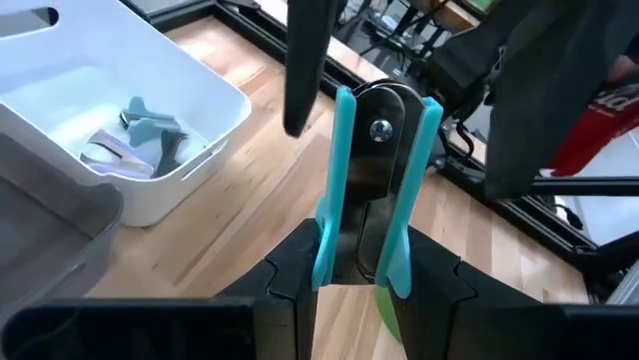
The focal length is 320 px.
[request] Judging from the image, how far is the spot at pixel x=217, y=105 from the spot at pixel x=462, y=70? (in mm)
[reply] 296
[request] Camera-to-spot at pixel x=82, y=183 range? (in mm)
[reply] 218
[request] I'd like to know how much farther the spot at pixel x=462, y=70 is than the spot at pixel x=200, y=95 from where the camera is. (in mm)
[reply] 79
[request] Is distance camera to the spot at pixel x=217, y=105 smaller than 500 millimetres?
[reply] Yes.
